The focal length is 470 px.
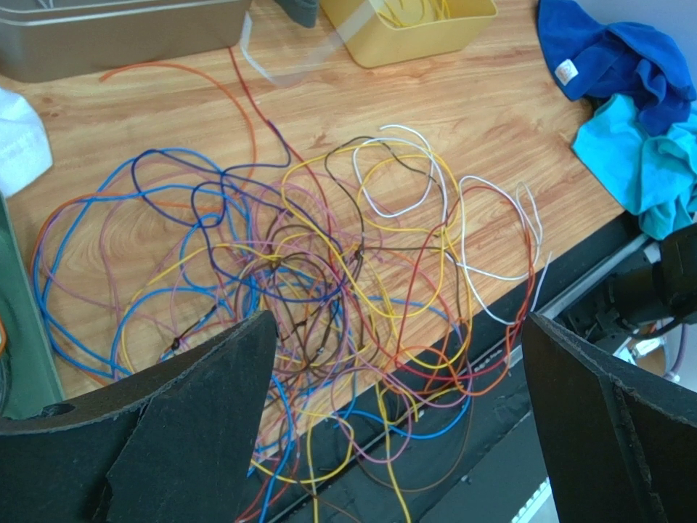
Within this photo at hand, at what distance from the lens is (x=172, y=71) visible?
385mm

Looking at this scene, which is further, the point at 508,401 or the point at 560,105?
the point at 560,105

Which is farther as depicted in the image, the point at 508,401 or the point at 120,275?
the point at 508,401

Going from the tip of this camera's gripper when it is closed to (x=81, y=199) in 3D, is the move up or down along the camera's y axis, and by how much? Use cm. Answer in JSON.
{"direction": "up", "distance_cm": 6.0}

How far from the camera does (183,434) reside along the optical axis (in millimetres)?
89

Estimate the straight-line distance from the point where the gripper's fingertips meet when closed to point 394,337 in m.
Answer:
0.246

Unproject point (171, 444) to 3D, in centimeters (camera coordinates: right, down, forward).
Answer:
(-3.0, 3.2, 8.5)

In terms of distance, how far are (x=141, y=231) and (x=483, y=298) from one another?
29.6cm

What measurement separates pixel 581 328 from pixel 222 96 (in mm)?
413

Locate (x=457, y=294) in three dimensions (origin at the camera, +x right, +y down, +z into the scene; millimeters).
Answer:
(102, 31, 432)

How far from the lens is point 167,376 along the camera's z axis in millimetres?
95

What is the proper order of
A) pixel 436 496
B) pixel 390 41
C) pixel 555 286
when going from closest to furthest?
pixel 436 496 → pixel 390 41 → pixel 555 286

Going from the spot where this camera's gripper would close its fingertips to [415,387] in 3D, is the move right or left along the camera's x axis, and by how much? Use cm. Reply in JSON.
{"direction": "right", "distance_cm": 4.0}

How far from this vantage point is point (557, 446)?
0.111 meters

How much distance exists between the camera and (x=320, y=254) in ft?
1.263

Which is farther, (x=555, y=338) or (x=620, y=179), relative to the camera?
(x=620, y=179)

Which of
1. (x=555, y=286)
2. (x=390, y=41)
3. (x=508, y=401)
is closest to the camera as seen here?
(x=508, y=401)

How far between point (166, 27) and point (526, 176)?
15.39 inches

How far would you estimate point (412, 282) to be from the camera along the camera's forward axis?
414mm

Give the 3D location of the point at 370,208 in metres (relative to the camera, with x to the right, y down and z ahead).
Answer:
(0.021, -0.047, 0.423)

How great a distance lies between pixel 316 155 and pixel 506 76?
0.318 metres

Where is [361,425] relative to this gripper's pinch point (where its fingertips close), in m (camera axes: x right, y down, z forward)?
(-0.005, 0.103, 0.206)

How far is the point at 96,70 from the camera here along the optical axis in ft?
1.171

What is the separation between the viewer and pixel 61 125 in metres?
0.337

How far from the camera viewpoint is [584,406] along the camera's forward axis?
9.4cm

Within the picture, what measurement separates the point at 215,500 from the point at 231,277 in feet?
0.832

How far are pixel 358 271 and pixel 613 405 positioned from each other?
1.029 feet
